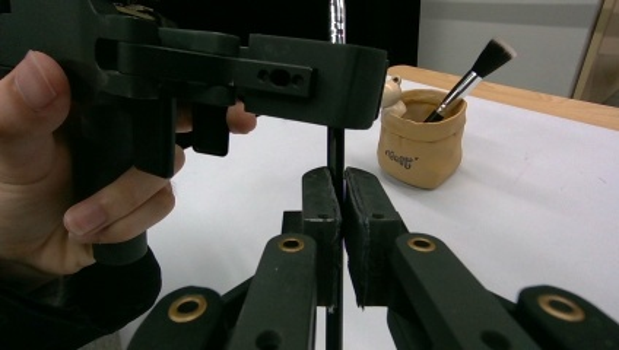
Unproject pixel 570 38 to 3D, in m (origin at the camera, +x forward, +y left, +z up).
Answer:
(1.156, -0.958, 0.500)

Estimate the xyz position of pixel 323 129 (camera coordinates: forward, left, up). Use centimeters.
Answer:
(46.2, -2.1, 6.6)

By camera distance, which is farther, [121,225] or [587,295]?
[587,295]

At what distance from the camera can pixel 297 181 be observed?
14.65 inches

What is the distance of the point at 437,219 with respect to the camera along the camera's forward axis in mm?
288

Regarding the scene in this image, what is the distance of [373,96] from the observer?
0.094 m

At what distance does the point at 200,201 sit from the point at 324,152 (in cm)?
16.5

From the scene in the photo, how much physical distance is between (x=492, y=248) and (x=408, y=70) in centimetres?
45.5

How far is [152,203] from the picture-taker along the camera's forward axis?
15.5 cm

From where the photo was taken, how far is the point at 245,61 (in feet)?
0.314

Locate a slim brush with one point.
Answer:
(333,150)

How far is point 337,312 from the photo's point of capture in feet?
0.298

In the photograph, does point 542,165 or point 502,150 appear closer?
point 542,165

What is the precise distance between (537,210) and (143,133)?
1.011 feet

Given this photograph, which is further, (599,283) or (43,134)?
(599,283)

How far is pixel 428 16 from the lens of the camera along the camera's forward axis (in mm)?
1473

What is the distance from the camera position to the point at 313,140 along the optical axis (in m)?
0.442

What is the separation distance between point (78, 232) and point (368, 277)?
0.128m
